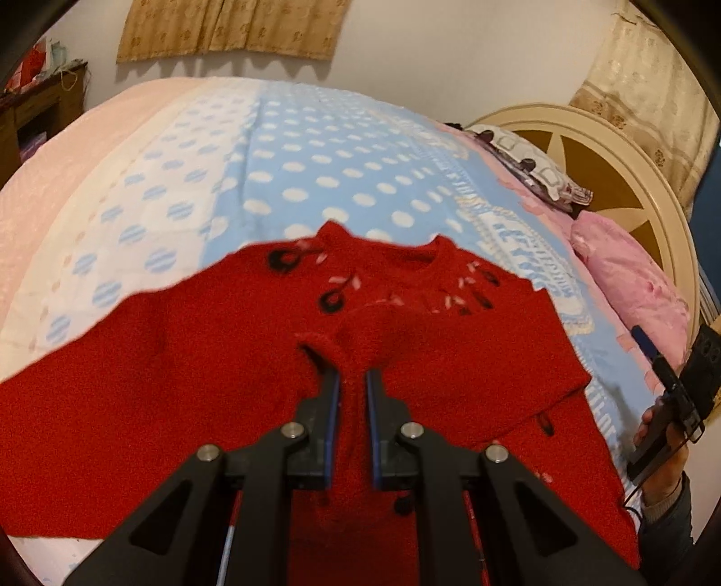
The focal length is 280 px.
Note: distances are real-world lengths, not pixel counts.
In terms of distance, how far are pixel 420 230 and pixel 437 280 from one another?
0.09 m

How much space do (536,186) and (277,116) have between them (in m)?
0.92

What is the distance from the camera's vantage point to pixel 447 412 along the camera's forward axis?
0.540ft

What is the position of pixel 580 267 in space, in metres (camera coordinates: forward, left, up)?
(0.535, -0.597, 0.106)

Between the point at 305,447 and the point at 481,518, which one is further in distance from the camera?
the point at 305,447

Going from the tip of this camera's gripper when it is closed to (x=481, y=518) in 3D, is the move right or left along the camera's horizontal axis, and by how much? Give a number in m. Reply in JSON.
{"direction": "right", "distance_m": 0.035}

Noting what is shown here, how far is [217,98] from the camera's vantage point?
18.35 inches

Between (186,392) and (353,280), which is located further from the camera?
(353,280)

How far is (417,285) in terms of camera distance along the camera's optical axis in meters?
0.26

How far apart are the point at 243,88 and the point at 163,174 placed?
579mm

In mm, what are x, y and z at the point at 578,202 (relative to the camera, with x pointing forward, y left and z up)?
(820, -973, 454)

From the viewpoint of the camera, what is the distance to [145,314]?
148 millimetres

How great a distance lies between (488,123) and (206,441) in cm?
192.6

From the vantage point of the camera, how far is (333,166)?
1.221 feet

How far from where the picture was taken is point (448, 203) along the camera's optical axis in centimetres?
41.3

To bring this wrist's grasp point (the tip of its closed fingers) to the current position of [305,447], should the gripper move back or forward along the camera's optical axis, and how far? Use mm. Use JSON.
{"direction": "back", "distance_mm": 56}

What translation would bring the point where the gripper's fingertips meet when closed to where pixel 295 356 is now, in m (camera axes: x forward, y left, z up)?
(0.035, 0.035, 0.005)

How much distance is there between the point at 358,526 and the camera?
12.0 cm

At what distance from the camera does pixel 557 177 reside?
0.75 meters

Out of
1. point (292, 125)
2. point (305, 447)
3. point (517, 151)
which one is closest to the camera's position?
point (305, 447)

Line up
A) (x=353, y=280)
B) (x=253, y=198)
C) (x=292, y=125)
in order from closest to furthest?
(x=353, y=280) < (x=253, y=198) < (x=292, y=125)

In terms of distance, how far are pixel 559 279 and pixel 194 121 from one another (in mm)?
761

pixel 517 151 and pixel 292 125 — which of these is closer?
pixel 292 125

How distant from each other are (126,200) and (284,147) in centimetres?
25.3

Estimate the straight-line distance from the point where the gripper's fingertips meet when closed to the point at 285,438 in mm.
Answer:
60

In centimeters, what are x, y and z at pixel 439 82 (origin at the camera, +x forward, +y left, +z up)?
(149.3, -65.9, 170.8)

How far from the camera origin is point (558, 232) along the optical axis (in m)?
0.61
